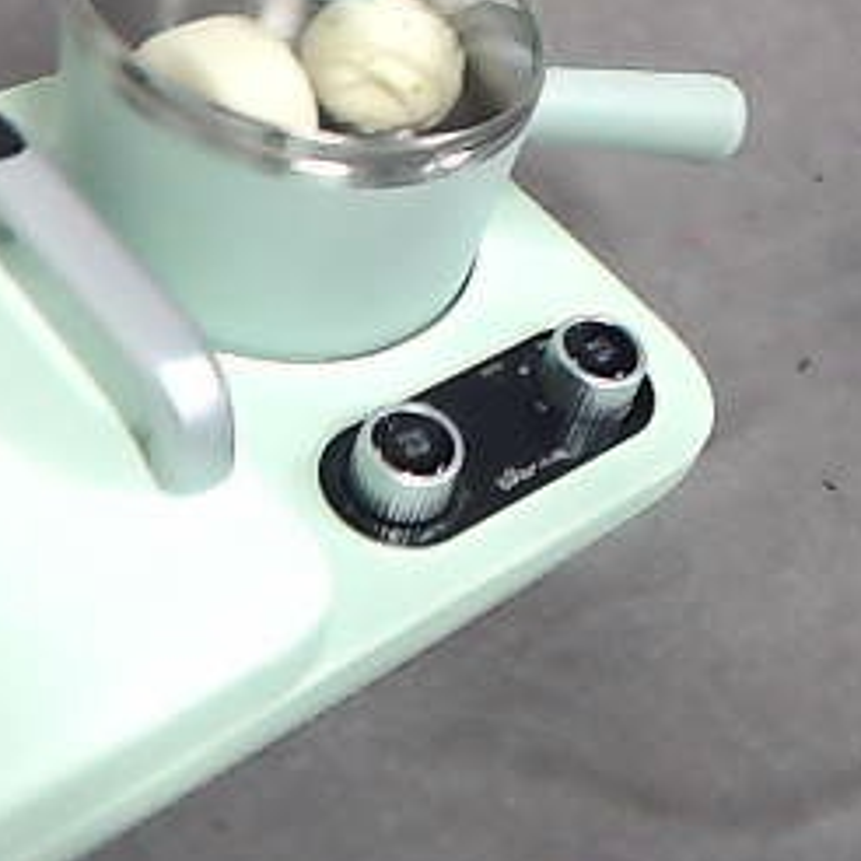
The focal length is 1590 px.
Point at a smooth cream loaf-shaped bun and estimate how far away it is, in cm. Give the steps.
Position in the image: (383, 61)
Endpoints: (308, 78), (459, 50)
Size in the image = sqrt((459 - 308)^2 + (78 - 50)^2) = 154 px
True size ≈ 5.3 cm
Distance = focal length * true size / size in the image = 1590 * 5.3 / 154 = 54.7 cm
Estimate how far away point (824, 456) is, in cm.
62.1
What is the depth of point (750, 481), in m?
0.605
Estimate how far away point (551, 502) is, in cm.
50.0
